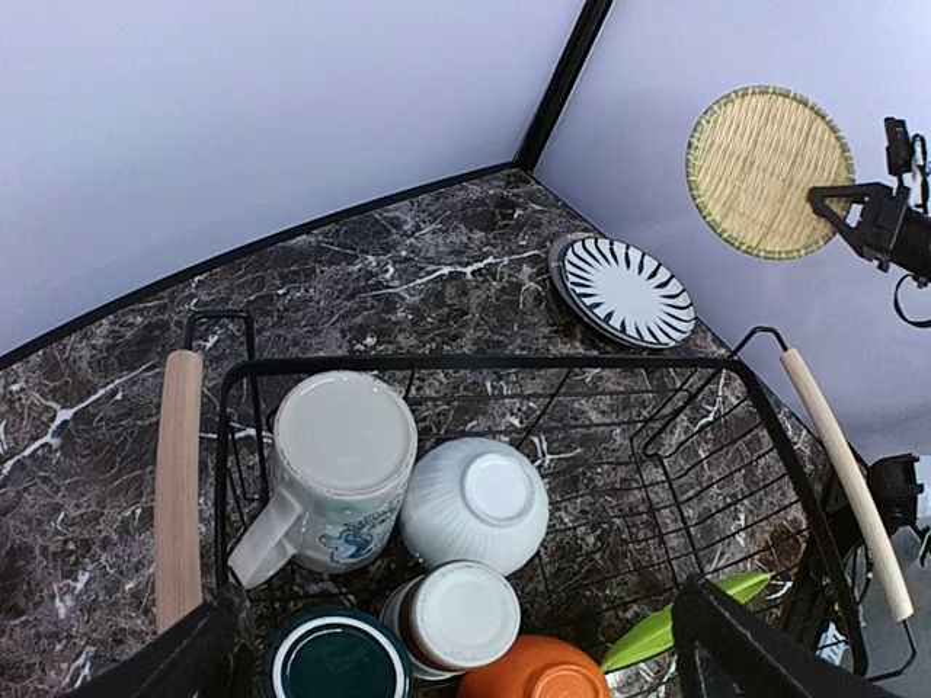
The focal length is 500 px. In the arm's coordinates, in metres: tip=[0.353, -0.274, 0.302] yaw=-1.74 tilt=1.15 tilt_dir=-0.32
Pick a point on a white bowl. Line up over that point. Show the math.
White bowl: pixel (476, 502)
Going straight down, the gripper lands at: (361, 667)
Offset right in the picture: about 0.072 m
Offset up in the picture: about 0.115 m
Picture right, in the arm's axes = (cos(yaw), sin(yaw)) = (cos(-1.74), sin(-1.74)) = (-0.168, -0.986)
Picture up, in the arm's axes = (-sin(yaw), cos(yaw)) = (0.986, -0.168)
Move = offset right * picture right + offset up * picture up = 0.072 * (-0.168, -0.986) + 0.115 * (0.986, -0.168) = (0.101, -0.090) m
New position = tip + move = (0.353, -0.274) + (0.101, -0.090) = (0.454, -0.364) m
Distance to move = sqrt(0.101^2 + (-0.090)^2) = 0.135 m
Lined up before moving (within 0.02 m)? 0.135 >= 0.02, so no
